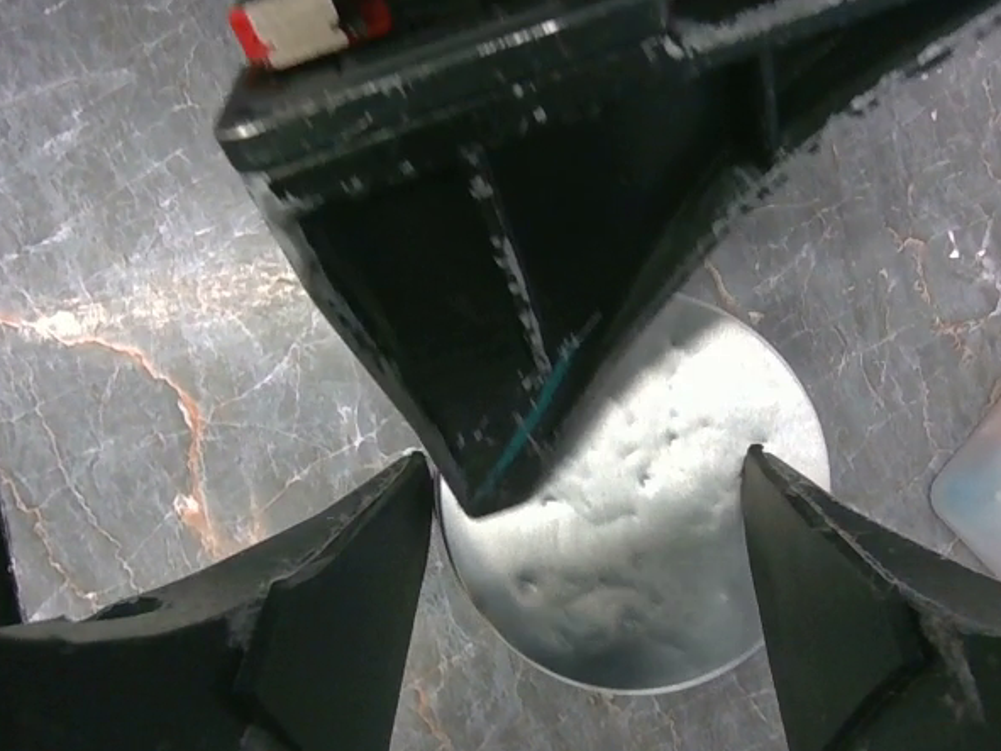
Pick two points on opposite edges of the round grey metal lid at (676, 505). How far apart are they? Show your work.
True size ~ 7.8 cm
Edge pixels: (509, 641), (809, 398)
Size in pixels = sqrt((809 - 509)**2 + (641 - 398)**2) = 386 px
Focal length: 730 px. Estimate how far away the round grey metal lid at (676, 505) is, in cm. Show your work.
Distance from the camera = focal length * true size / size in pixels = 730 * 7.8 / 386 = 14.8 cm
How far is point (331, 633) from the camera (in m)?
0.091
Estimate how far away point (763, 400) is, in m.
0.152
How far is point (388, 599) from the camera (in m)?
0.116
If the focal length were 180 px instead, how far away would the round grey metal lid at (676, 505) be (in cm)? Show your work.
Distance from the camera = focal length * true size / size in pixels = 180 * 7.8 / 386 = 3.6 cm
